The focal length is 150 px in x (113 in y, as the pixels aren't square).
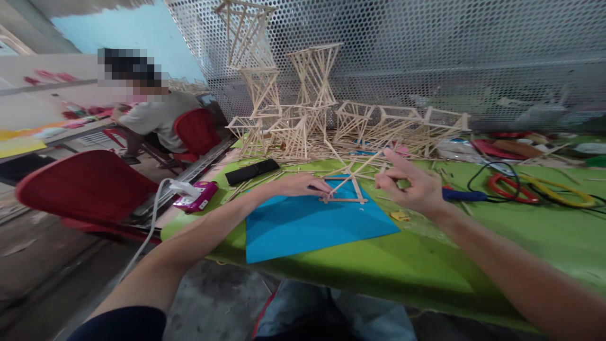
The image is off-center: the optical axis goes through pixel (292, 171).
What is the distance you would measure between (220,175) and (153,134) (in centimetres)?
136.2

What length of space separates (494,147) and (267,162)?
2.622 feet

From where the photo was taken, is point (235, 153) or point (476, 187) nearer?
point (476, 187)

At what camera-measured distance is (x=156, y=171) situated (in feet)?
5.741

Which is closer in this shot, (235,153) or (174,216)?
(174,216)

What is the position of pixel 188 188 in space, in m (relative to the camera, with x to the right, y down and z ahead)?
(-0.231, 0.051, 0.330)

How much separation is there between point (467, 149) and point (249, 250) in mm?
745

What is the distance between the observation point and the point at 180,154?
1.412m

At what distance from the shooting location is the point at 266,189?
0.313 meters

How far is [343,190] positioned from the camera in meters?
0.383

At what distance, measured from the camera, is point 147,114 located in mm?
925

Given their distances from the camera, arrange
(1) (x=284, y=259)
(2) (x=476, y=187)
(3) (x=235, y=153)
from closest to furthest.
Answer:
(1) (x=284, y=259) → (2) (x=476, y=187) → (3) (x=235, y=153)

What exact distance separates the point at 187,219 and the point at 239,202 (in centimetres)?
16.0

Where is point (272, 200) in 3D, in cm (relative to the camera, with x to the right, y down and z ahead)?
(-5.1, 9.8, 37.3)

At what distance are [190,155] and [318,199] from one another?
143.8 cm

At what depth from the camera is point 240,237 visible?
30.3 cm

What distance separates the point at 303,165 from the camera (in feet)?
1.576

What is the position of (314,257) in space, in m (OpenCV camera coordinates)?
(0.038, 0.203, 0.263)

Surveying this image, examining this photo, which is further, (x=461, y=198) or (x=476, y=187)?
(x=476, y=187)

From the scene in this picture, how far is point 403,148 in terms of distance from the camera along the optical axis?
1.720ft

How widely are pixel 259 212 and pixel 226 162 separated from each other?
0.999 ft

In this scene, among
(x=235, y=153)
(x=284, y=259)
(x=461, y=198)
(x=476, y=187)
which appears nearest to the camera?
(x=284, y=259)

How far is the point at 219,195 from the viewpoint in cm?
40.2
